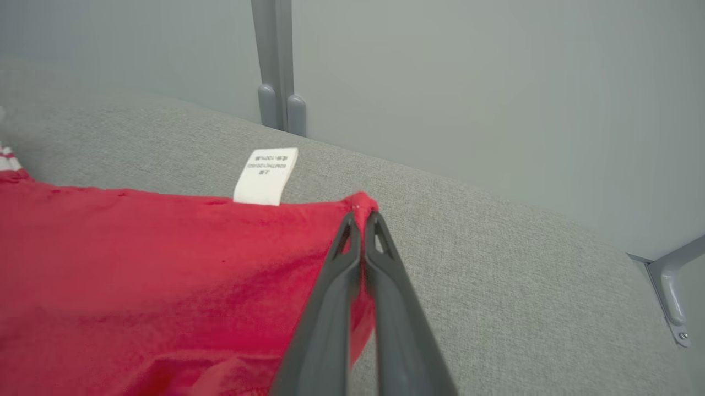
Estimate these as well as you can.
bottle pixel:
no bottle in view
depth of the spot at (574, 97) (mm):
427
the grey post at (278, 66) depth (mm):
540
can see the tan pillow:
0
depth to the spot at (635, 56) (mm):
365
